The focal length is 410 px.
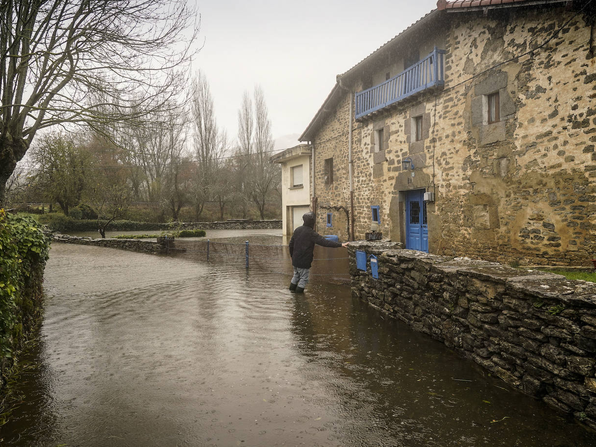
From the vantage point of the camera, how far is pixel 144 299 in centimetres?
832

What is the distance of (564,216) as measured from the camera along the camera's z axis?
27.3ft

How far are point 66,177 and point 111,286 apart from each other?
23.7 meters

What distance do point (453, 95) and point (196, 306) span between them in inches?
359

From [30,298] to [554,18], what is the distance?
11070 mm

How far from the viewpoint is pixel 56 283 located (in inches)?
413

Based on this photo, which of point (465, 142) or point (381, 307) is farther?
point (465, 142)

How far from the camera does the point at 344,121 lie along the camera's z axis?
688 inches

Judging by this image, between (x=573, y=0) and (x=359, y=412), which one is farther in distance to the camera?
(x=573, y=0)

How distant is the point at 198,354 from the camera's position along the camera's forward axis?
197 inches

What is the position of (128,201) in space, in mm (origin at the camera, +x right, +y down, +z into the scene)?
(-13217, -1698, 31944)

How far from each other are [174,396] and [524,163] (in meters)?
8.89

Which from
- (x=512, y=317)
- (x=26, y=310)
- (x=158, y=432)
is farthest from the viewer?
(x=26, y=310)

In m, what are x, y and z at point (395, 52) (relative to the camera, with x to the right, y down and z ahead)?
(3.45, -6.03, 14.25)

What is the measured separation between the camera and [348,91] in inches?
671

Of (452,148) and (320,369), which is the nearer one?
(320,369)

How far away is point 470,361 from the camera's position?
461 cm

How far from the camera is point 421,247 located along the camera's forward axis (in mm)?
13444

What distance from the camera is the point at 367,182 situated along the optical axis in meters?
15.9

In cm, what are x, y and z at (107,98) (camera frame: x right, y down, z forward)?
(-465, -306, 1001)

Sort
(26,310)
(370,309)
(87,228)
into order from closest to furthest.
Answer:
(26,310) < (370,309) < (87,228)

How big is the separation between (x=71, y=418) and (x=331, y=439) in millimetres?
2211

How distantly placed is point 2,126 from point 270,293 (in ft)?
21.0
